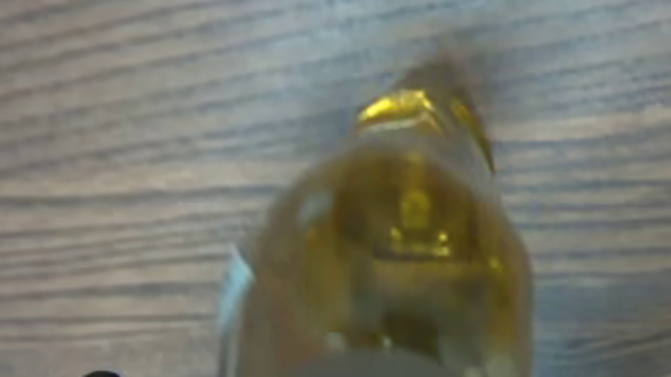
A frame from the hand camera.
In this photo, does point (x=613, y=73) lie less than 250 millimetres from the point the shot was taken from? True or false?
True
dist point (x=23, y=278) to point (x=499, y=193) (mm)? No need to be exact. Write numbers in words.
One hundred fifty-seven millimetres
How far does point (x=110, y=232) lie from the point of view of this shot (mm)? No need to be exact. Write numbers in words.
Two hundred twenty-four millimetres
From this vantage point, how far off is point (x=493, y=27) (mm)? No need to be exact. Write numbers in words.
One hundred eighty-nine millimetres
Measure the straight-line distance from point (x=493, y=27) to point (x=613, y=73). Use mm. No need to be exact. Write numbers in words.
Thirty-eight millimetres
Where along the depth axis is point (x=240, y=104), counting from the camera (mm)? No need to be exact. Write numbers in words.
Two hundred seven millimetres
